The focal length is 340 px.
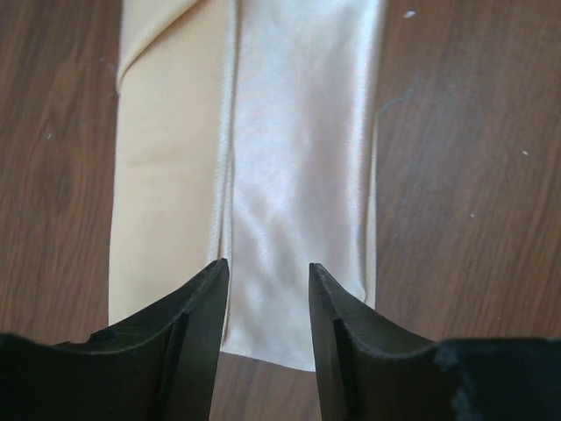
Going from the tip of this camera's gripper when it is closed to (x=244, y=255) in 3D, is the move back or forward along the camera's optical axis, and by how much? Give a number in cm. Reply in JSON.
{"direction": "forward", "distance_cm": 8.0}

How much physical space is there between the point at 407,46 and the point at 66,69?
0.763ft

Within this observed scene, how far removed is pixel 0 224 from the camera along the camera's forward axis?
251mm

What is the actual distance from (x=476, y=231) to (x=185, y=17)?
236 mm

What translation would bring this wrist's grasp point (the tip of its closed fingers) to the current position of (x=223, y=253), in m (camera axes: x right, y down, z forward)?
(-0.034, 0.002, 0.082)

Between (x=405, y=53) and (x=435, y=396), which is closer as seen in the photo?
(x=435, y=396)

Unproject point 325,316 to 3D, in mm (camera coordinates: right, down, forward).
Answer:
(10, 27, 90)

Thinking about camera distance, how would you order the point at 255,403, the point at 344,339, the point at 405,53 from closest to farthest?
the point at 344,339, the point at 405,53, the point at 255,403

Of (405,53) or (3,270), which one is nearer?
(405,53)

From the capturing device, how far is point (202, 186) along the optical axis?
229 mm

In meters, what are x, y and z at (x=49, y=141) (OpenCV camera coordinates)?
(-0.170, -0.051, 0.243)

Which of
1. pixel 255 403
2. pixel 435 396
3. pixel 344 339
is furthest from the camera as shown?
pixel 255 403

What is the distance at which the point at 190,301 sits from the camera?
9.7cm

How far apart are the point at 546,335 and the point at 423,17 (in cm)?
21.4

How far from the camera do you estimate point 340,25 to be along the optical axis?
21.4 cm

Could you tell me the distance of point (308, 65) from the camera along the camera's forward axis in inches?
8.59

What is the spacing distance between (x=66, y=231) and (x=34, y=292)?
0.054 m

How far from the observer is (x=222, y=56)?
223 mm

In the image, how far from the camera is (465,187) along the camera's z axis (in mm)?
213

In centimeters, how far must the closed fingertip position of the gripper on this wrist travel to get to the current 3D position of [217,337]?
3.7

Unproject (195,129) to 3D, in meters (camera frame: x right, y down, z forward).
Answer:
(-0.061, -0.056, 0.228)

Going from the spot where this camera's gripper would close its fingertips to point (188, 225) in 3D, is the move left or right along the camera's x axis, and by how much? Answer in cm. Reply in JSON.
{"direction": "left", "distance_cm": 5.8}

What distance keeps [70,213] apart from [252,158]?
139 millimetres

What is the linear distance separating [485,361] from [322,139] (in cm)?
19.8

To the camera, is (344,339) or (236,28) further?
(236,28)

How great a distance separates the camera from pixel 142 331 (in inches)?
2.95

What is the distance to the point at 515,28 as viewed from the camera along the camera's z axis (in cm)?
20.5
